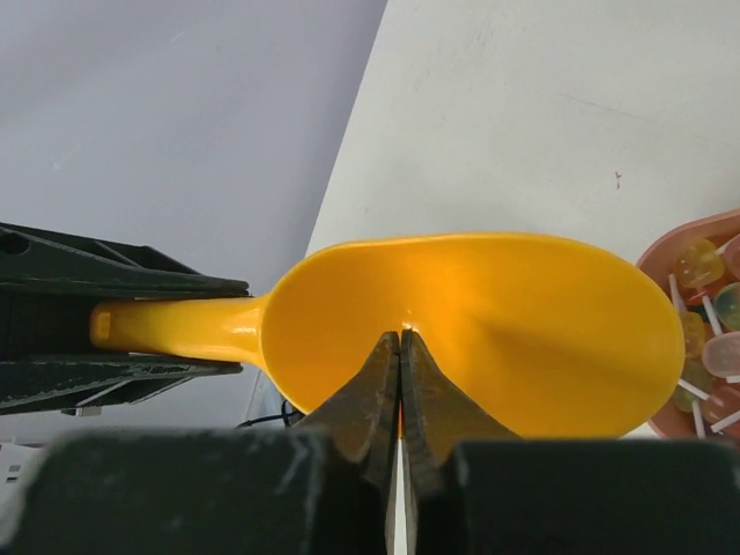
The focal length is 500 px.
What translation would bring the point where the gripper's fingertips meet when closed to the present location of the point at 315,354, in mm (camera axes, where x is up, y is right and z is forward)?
(-6, -27, 19)

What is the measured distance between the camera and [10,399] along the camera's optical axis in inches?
7.23

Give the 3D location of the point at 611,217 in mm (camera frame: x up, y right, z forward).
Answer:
(37, 149, 299)

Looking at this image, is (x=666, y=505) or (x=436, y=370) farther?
(x=436, y=370)

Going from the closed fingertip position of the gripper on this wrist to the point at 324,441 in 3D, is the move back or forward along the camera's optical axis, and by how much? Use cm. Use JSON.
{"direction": "back", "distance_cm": 11.5}

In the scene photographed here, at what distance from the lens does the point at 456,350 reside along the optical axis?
15.9 centimetres

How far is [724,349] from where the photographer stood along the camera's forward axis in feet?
0.67

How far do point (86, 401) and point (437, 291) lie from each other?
0.17 m

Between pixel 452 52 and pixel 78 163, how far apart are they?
50.5 cm

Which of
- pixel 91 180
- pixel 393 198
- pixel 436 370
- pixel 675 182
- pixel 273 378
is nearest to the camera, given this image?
pixel 436 370

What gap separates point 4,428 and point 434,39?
585 mm

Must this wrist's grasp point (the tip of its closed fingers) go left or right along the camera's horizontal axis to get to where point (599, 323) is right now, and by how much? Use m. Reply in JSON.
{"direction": "right", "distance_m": 0.055}

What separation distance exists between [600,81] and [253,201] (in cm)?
56.2

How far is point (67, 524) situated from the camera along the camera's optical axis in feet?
0.10

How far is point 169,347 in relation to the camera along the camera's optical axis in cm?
19.1

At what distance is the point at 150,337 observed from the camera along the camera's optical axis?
7.73 inches

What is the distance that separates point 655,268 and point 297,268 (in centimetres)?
17.3

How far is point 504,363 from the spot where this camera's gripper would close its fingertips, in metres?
0.03

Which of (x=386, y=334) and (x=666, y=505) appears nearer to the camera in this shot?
(x=666, y=505)

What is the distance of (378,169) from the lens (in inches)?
24.03

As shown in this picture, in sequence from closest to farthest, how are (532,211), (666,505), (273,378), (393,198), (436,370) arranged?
(666,505), (436,370), (273,378), (532,211), (393,198)

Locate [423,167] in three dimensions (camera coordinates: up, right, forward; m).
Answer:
(0.114, 0.056, 0.513)

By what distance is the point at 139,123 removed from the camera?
67.9 centimetres

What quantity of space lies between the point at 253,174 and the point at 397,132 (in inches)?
10.65

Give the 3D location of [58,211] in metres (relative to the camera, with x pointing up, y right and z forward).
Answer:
(0.089, -0.417, 0.698)

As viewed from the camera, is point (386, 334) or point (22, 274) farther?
point (22, 274)

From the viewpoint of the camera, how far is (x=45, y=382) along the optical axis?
7.34 inches
